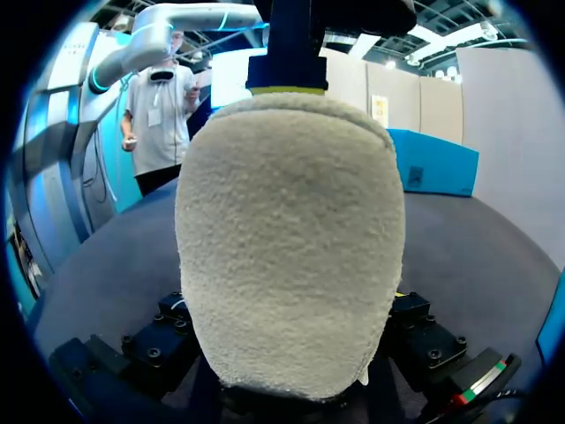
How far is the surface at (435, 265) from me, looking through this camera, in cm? 15.6 cm
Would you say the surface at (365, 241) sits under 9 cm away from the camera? yes
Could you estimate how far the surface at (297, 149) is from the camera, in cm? 4.2 cm
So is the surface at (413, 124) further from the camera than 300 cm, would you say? no
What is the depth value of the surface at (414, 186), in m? 0.365 m
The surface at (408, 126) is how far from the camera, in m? 1.904 m
